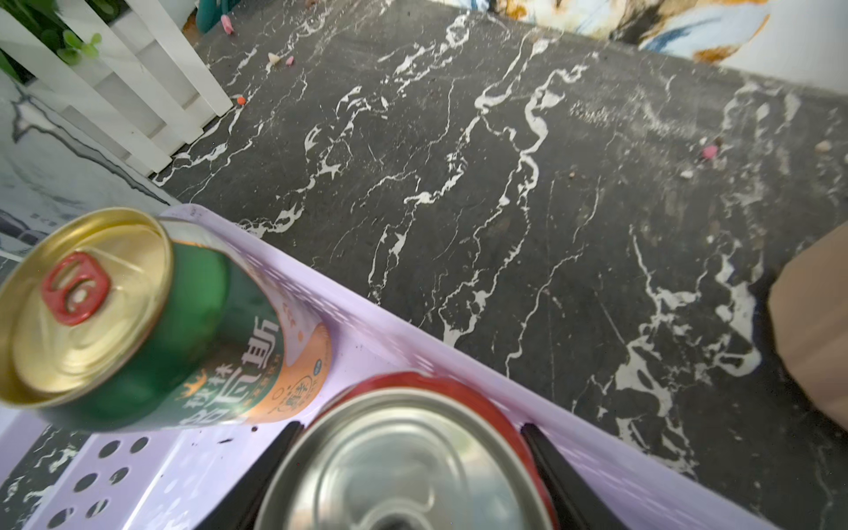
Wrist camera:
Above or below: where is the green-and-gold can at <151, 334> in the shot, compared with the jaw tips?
In the shot, the green-and-gold can at <151, 334> is above the jaw tips.

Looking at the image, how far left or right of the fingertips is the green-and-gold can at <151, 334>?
It comes to 0.073 m to the left.

